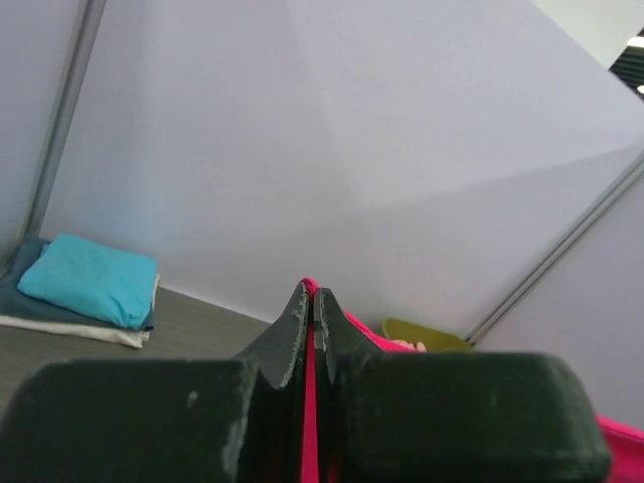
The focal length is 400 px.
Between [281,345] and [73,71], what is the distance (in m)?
0.81

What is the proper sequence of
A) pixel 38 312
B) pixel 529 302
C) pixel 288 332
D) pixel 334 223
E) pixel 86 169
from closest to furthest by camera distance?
pixel 288 332
pixel 38 312
pixel 86 169
pixel 334 223
pixel 529 302

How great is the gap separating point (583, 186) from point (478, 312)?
1.474ft

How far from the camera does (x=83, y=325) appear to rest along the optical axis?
732 millimetres

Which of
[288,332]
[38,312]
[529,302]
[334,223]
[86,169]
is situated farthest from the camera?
[529,302]

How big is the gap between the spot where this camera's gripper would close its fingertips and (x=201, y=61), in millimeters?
723

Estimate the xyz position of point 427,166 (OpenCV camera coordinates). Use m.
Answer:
(0.242, -0.180, 0.918)

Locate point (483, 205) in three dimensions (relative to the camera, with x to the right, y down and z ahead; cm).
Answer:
(40.7, -9.6, 99.9)

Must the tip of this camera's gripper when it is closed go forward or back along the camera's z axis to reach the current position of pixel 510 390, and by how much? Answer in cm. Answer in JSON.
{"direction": "back", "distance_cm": 11.6}

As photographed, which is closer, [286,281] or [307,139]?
[307,139]

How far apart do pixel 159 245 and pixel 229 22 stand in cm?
50.4

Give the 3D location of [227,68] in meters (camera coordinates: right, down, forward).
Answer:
(-0.181, -0.334, 0.749)

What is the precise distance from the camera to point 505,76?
2.736ft

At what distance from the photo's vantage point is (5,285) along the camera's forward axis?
2.226 feet

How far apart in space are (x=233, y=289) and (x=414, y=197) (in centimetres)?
50.8

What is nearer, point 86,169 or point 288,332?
point 288,332

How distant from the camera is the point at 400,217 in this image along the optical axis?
981mm

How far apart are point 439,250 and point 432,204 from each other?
0.467 ft

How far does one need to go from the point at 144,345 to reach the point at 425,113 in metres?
0.76

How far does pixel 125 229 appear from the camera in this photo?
890 millimetres

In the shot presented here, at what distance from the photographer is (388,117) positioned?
2.771ft

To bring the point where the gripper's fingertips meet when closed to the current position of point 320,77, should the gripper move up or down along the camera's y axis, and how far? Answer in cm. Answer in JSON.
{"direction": "up", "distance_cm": 34.8}

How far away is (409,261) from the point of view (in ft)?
3.46

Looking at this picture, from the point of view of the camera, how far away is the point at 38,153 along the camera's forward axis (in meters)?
0.74

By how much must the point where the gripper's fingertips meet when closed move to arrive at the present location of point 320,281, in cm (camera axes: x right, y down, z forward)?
(-0.3, 8.1, 89.6)

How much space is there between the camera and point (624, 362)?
85.5cm
